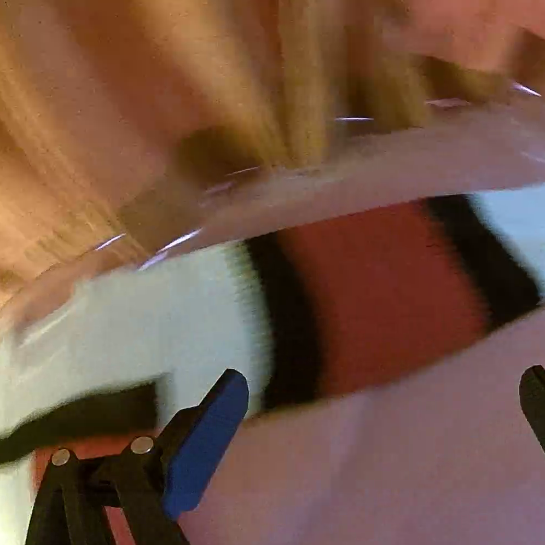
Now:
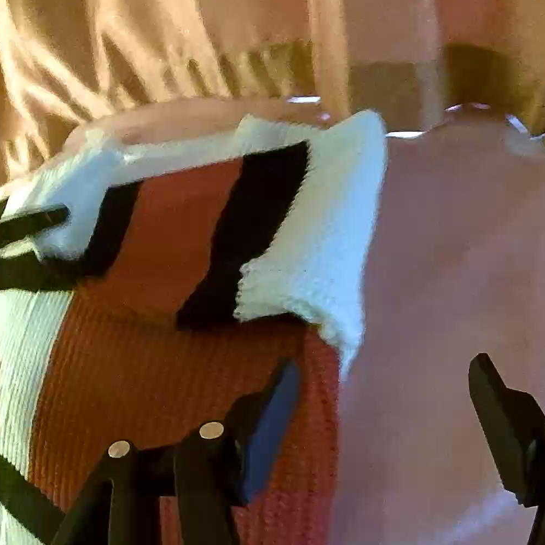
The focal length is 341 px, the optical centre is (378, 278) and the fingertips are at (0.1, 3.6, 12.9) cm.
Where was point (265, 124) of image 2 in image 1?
[91, 282]
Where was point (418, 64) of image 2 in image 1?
[156, 186]
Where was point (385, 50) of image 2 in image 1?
[121, 196]
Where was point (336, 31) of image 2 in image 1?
[97, 197]
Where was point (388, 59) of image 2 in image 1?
[128, 199]
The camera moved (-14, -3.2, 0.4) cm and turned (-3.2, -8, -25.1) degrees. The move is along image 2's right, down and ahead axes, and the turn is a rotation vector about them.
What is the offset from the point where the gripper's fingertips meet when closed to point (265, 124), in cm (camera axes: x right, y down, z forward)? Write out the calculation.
Same point in image 1: (91, 282)
Lens distortion: too large to triangulate
Depth ~ 28.4 cm
Right of the camera ~ -10.7 cm
Down from the camera ~ -14.5 cm
Offset = (right, down, depth) - fingertips = (-10.7, -14.5, 28.4) - (0.1, 3.6, 12.9) = (-10.8, -18.1, 15.5) cm
Between the fingers? no
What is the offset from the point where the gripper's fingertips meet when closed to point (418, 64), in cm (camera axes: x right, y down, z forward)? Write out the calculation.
Same point in image 1: (156, 186)
Lens distortion: too large to triangulate
Depth ~ 23.2 cm
Right of the camera ~ 3.2 cm
Down from the camera ~ -17.1 cm
Offset = (right, down, depth) - fingertips = (3.2, -17.1, 23.2) - (0.1, 3.6, 12.9) = (3.1, -20.7, 10.3) cm
Between the fingers? no
